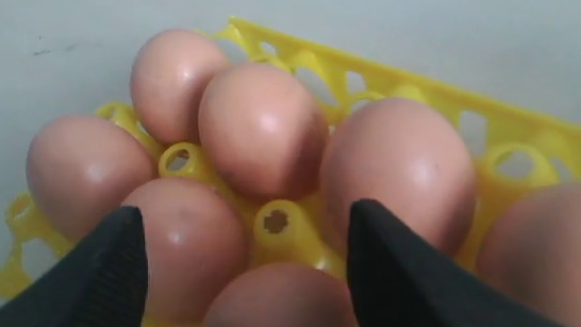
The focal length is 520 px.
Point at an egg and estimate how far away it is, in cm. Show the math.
Pixel: (278, 320)
Endpoints: (206, 317), (354, 317)
Apparent size = 354 - 206 = 148 px
Actual size ~ 3.4 cm
Depth = focal length * actual size / apparent size = 520 * 3.4 / 148 = 11.9 cm
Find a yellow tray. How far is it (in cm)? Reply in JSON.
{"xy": [379, 79], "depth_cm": 19.5}
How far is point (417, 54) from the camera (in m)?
0.240
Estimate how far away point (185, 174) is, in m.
0.169
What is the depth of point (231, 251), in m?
0.146
